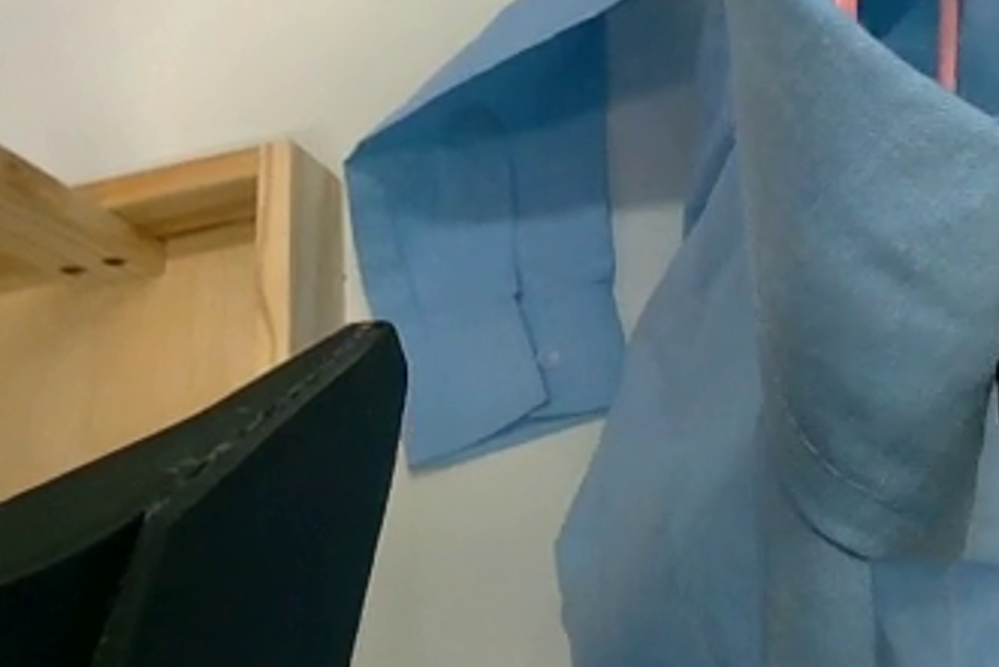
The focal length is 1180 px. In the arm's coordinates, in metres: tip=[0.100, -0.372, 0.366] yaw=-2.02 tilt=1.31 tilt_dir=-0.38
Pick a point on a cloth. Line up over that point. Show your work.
Cloth: pixel (801, 623)
Spot straight below the gripper: (908, 619)
Gap right in the picture ≈ 0.010 m, after correcting for the viewing angle (in raw pixels, the point is left of the landing spot)
Gap up in the picture ≈ -0.031 m
Picture right, in the arm's axes = (cos(yaw), sin(yaw)) = (cos(-2.02), sin(-2.02)) = (-0.434, -0.901)
Picture up, in the arm's axes = (-sin(yaw), cos(yaw)) = (0.901, -0.434)
Move = gap right × picture right + gap up × picture up = 0.010 × (-0.434, -0.901) + (-0.031) × (0.901, -0.434) = (-0.032, 0.004) m
Goal = tip + move = (0.100, -0.372) + (-0.032, 0.004) = (0.068, -0.368) m
Length of the move = √((-0.032)² + 0.004²) = 0.032 m
Lined up before the move (within 0.02 m)? 0.032 ≥ 0.02, so no
